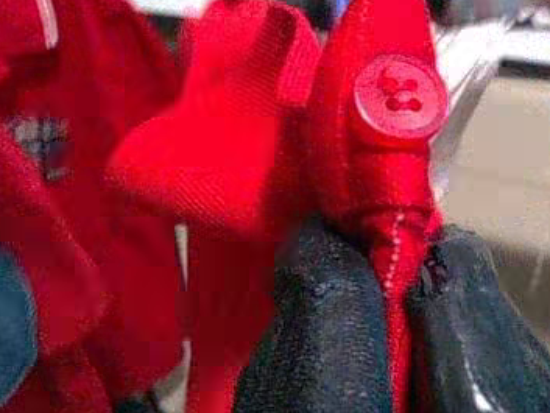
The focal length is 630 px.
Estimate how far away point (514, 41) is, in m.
0.683
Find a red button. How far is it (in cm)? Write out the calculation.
Location: (402, 102)
Edge pixels: (368, 66), (434, 133)
Span in pixels = √((434 − 368)² + (133 − 66)²) = 94 px
True span ≈ 1.2 cm
Distance = focal length × true span / span in pixels = 630 × 1.2 / 94 = 8.0 cm
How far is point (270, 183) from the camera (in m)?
0.109
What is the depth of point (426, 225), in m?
0.078
